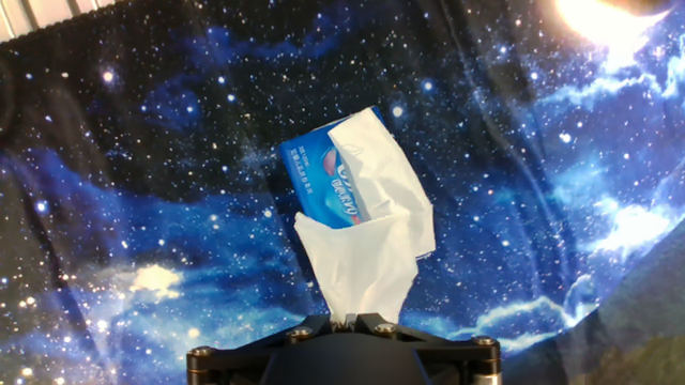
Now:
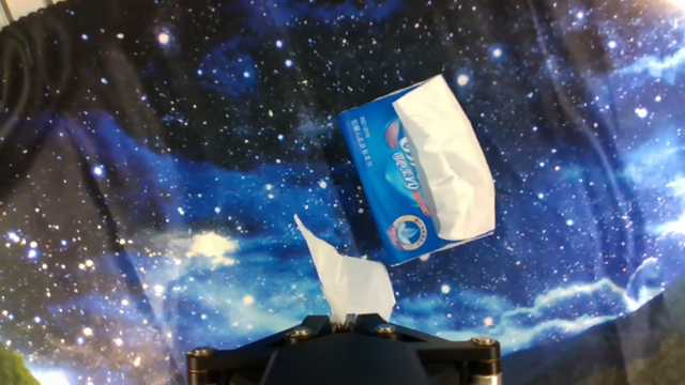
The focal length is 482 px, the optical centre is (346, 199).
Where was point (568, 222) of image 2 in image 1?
[504, 243]
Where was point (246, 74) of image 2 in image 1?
[190, 109]
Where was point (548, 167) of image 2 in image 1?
[481, 191]
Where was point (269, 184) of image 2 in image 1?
[213, 215]
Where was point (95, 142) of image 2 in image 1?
[39, 178]
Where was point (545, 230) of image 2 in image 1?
[482, 251]
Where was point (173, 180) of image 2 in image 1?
[117, 213]
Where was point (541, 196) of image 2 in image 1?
[476, 218]
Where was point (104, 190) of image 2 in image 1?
[47, 226]
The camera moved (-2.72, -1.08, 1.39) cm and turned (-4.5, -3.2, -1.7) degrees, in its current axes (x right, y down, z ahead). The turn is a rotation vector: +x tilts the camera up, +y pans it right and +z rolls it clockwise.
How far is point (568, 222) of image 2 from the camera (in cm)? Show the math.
Match in image 1: (504, 243)
Lens distortion: small
With the camera's turn undone = (504, 243) rotated by (4.5, 3.2, 1.7) degrees = (533, 211)
Shift in x = 533 - 568 = -35 px
Pixels from centre = 533 - 346 = 187 px
Depth = (focal length * move right - pixels from centre * move ahead) / shift = (482 * (-2.72) - 187 * 1.39) / (-35) = (-1311.04 - 259.93) / (-35) = -1570.97 / (-35) = 44.9 cm
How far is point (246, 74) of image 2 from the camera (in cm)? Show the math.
Match in image 1: (190, 109)
Lens distortion: small
With the camera's turn undone = (190, 109) rotated by (4.5, 3.2, 1.7) degrees = (220, 67)
Shift in x = 220 - 246 = -26 px
Pixels from centre = 220 - 346 = -126 px
Depth = (focal length * move right - pixels from centre * move ahead) / shift = (482 * (-2.72) - (-126) * 1.39) / (-26) = (-1311.04 - (-175.14)) / (-26) = -1135.9 / (-26) = 43.7 cm
